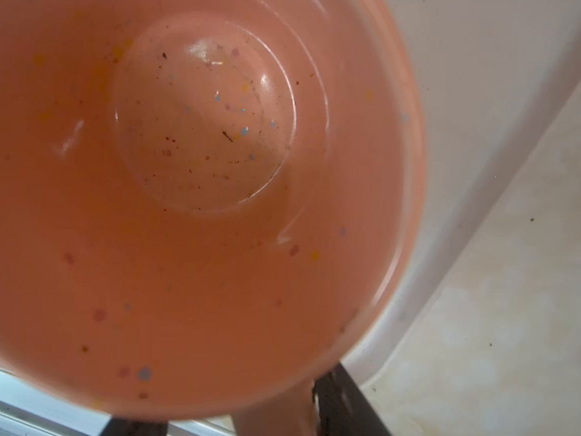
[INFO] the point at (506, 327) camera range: 0.20 m
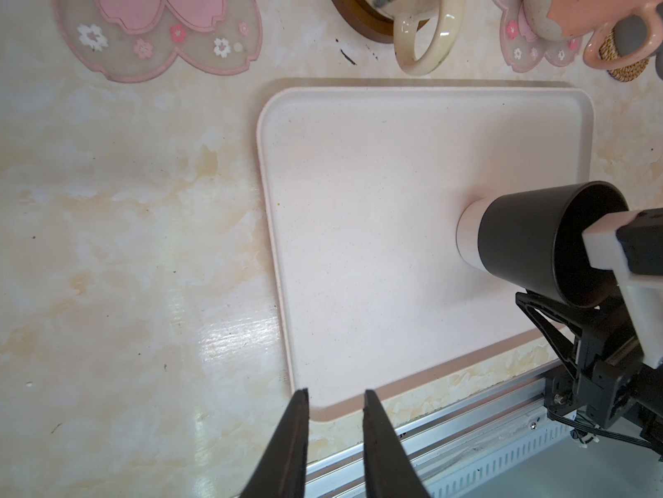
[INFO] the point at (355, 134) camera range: 0.23 m
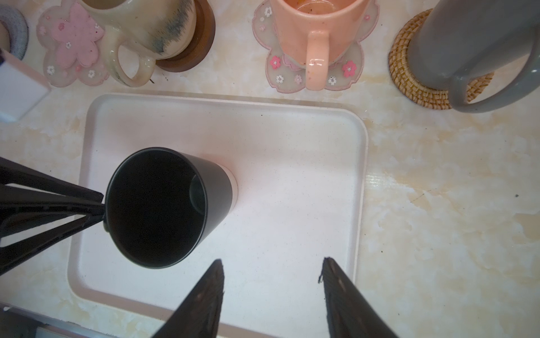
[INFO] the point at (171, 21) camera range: 0.19 m
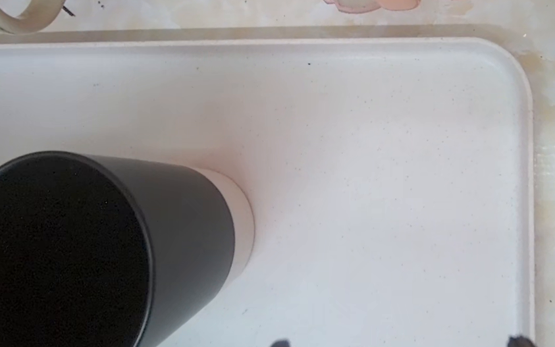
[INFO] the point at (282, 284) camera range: 0.27 m
